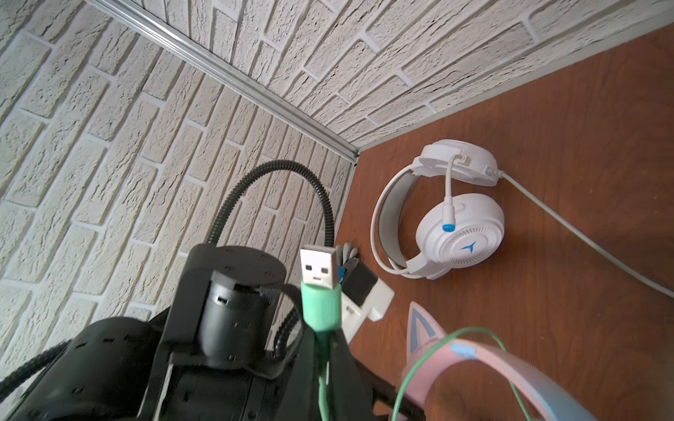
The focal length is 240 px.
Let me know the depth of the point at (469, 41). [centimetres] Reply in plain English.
Maybe 35.1 cm.
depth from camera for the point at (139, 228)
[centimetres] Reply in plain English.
Approximately 50.1 cm.
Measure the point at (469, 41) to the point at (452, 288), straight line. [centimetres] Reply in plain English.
It comes to 33.9 cm.
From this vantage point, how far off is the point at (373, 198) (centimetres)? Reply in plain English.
Around 55.1 cm.
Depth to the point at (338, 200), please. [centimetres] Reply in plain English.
Roughly 73.5 cm.
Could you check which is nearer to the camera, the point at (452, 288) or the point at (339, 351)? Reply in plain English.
the point at (339, 351)
